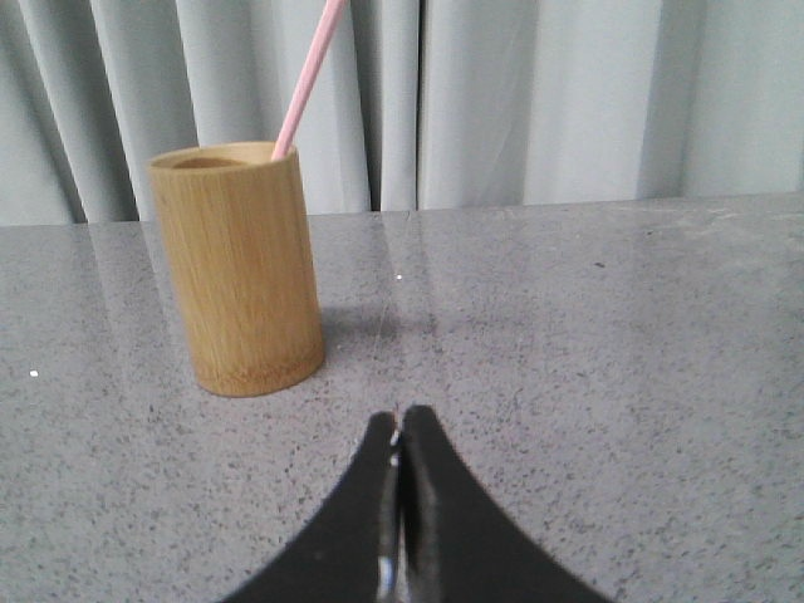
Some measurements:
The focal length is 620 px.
What's the lateral misalignment of the cup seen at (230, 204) relative to the jaws? Report lengths in centimetres. Positive means left.
Answer: 8.7
Quick check: fingertips to the cup, along the approach axis, how far? Report lengths in centimetres.
Answer: 20.1
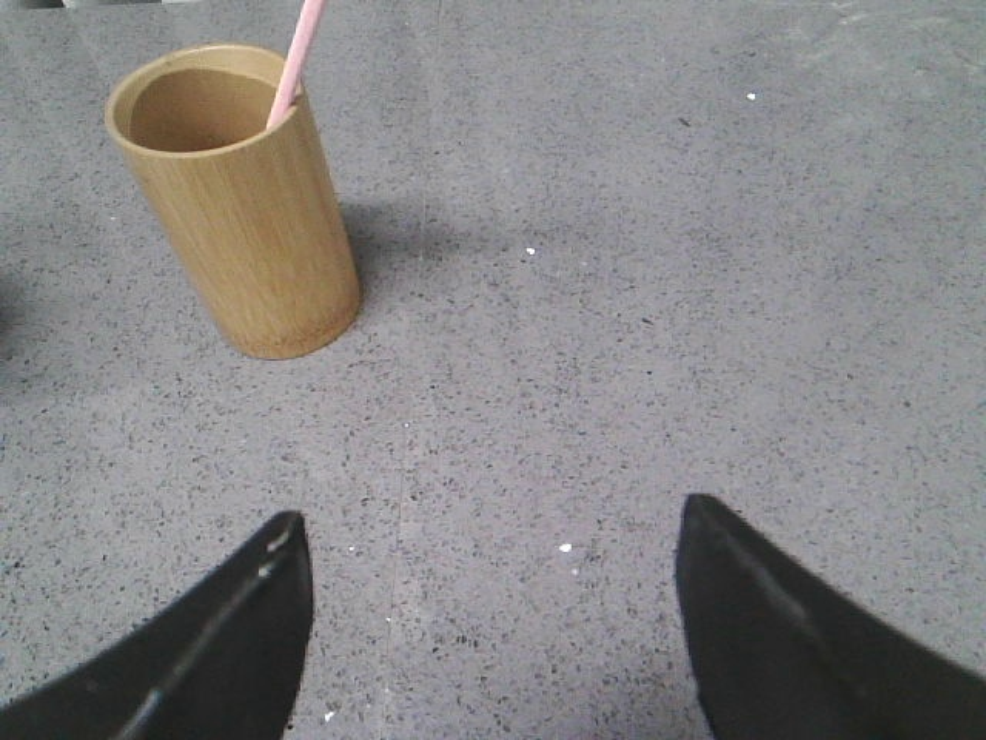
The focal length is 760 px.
What's the lateral misalignment of the cup relative to the jaws? Report lengths in centimetres. Use signs: + is left.
Answer: 10.3
Quick check: fingertips to the cup, along the approach axis, how far? Report lengths in centimetres.
Answer: 20.7
